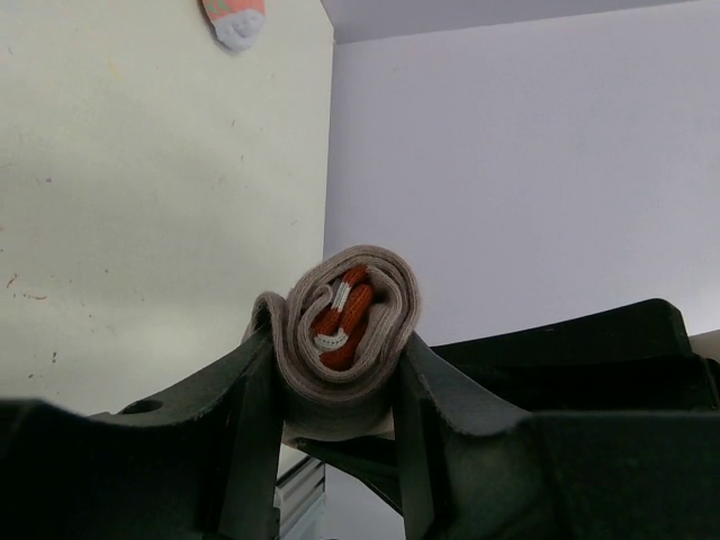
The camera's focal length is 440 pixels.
**Question:** Tell me the distance from the viewpoint to the spot at pixel [30, 267]. Give it in inches. Number only.
**Answer:** 9.5

**Question:** How far is the spot at pixel [630, 173] located from the spot at pixel [98, 181]? Give it in inches. Number only.
**Answer:** 26.7

**Question:** Which is closer to the camera if you compare the spot at pixel [138, 178] and the spot at pixel [630, 173]?
**Answer:** spot at pixel [138, 178]

**Question:** Depth-wise, which is further back, the spot at pixel [52, 128] or the spot at pixel [204, 318]?
**Answer:** spot at pixel [204, 318]

**Question:** Which one is more in the foreground, the spot at pixel [442, 336] or the spot at pixel [98, 181]?
**Answer:** spot at pixel [98, 181]

**Question:** How far apart, point to point, are the spot at pixel [138, 178] and the spot at pixel [52, 128]? Give it in inches. Number only.
**Answer:** 2.8

